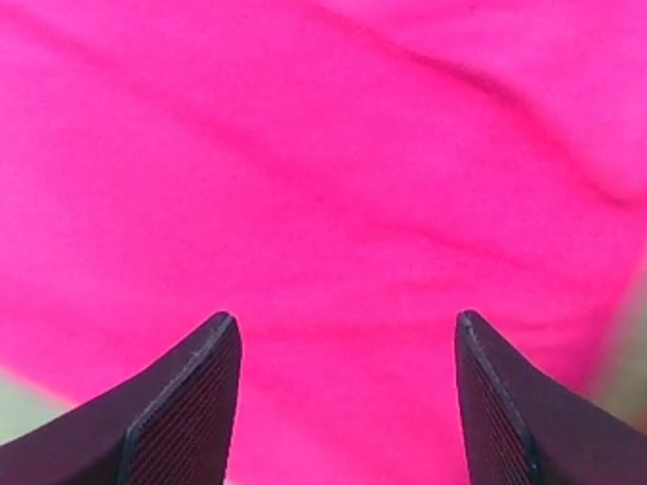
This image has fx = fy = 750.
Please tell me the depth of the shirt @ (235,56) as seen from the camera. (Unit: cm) 25.2
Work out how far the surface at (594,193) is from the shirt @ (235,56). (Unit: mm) 128
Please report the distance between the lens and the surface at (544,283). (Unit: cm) 25.0
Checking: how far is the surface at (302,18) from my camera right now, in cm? 24.8
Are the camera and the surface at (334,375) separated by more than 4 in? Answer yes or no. Yes
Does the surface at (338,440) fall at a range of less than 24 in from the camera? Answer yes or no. Yes
